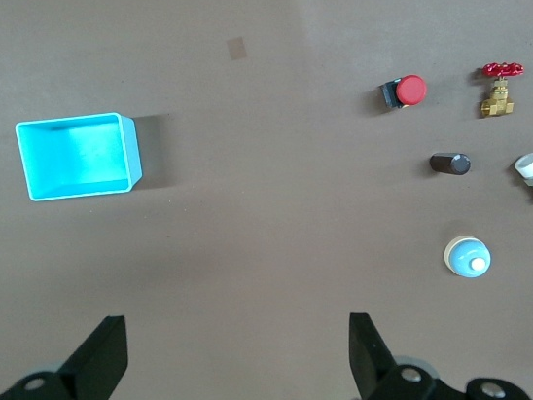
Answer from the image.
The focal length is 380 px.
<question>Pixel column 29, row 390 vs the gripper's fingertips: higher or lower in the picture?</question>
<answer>Lower.</answer>
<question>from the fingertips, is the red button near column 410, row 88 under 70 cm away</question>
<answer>Yep.</answer>
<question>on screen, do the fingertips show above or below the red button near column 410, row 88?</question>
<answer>Below.</answer>
